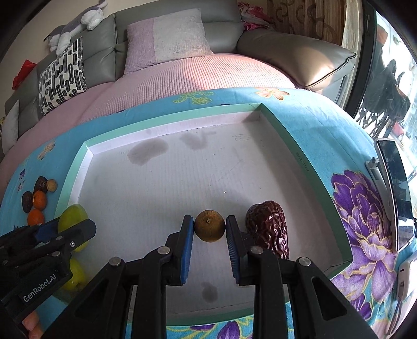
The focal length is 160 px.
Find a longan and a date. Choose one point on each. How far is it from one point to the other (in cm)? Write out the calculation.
Longan: pixel (209, 229), depth: about 11.6 cm
Date: pixel (268, 228), depth: about 10.6 cm
Offset in the image plane: about 4.3 cm
Depth offset = 11.6 - 10.6 = 1.0 cm
Distance = sqrt(offset in the image plane^2 + depth offset^2) = sqrt(4.3^2 + 1.0^2) = 4.4 cm
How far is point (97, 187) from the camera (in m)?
0.179
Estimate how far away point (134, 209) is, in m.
0.157
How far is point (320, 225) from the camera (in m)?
0.125
